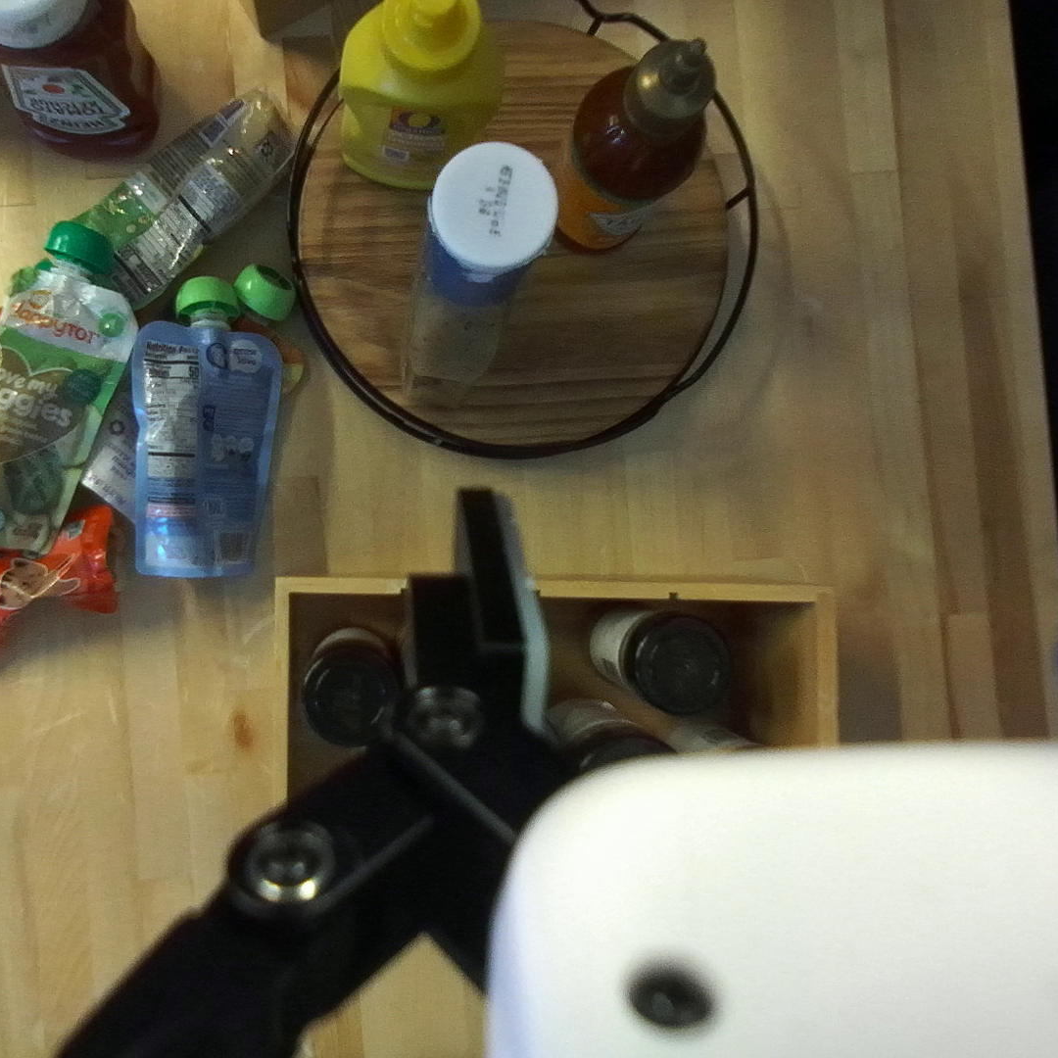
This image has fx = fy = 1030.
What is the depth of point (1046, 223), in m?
0.787
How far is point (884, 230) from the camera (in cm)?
57.3
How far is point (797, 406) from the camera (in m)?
0.570
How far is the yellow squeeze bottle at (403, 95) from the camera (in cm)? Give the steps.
True size ≈ 7.3 cm
Opposite edges: (337, 95), (502, 95)
Size in pixels = 502 - 337 = 165 px
Depth = focal length × true size / size in pixels = 1030 × 7.3 / 165 = 45.6 cm
